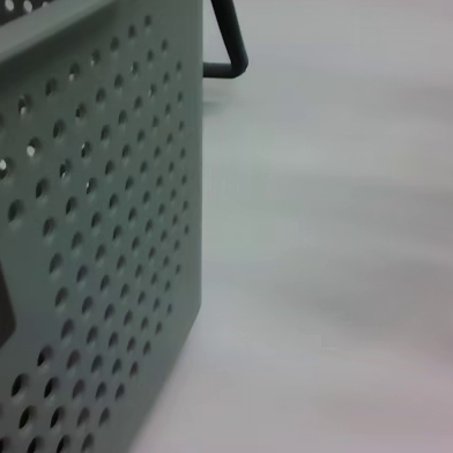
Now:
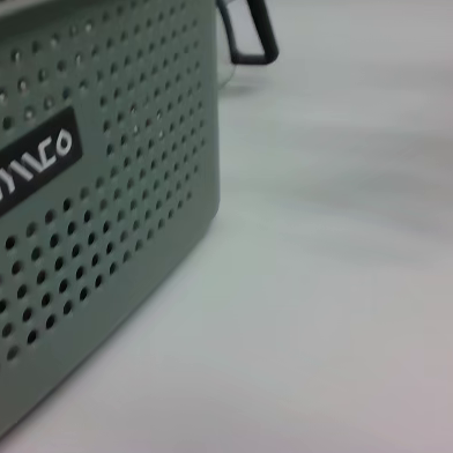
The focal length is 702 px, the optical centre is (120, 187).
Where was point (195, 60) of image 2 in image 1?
[179, 120]
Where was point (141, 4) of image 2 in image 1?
[107, 54]
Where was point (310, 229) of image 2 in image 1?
[325, 332]
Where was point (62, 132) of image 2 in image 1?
out of view
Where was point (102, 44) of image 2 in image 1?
[46, 133]
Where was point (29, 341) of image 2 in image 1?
out of view
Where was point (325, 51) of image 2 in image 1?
[295, 55]
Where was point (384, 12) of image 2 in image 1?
[353, 4]
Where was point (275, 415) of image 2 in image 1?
out of view
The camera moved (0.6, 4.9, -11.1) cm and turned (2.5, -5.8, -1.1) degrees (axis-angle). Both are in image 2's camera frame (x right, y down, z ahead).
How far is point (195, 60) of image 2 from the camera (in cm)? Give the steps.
Match in image 1: (179, 120)
Lens distortion: small
With the camera's turn undone = (179, 120) rotated by (-2.5, 5.8, 1.1) degrees = (252, 152)
Parallax in y = 152 - 60 = 92 px
Pixels from centre = 152 - 187 = -35 px
Depth = (focal length * move down - pixels from centre * move ahead) / parallax = (702 * 4.9 - (-35) * (-11.1)) / 92 = (3439.8 - 388.5) / 92 = 3051.3 / 92 = 33.2 cm
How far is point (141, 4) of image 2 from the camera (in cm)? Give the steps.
Match in image 1: (107, 54)
Lens distortion: small
With the camera's turn undone = (107, 54) rotated by (-2.5, 5.8, 1.1) degrees = (180, 86)
Parallax in y = 86 - 4 = 82 px
Pixels from centre = 86 - 187 = -101 px
Depth = (focal length * move down - pixels from centre * move ahead) / parallax = (702 * 4.9 - (-101) * (-11.1)) / 82 = (3439.8 - 1121.1) / 82 = 2318.7 / 82 = 28.3 cm
